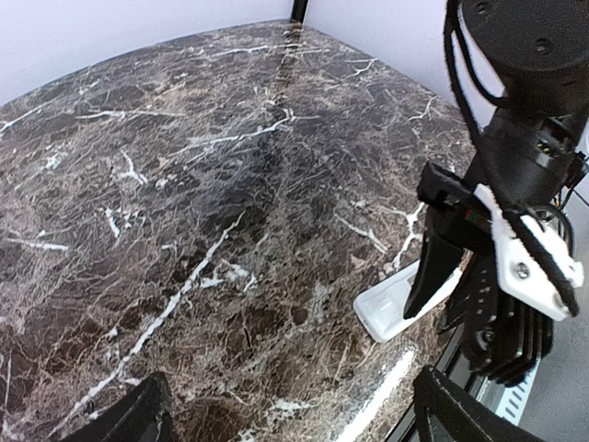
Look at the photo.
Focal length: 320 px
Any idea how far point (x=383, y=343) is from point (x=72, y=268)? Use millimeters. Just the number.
294
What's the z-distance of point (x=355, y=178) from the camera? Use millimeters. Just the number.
385
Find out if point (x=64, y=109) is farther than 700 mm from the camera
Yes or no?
no
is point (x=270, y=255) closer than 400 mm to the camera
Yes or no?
yes
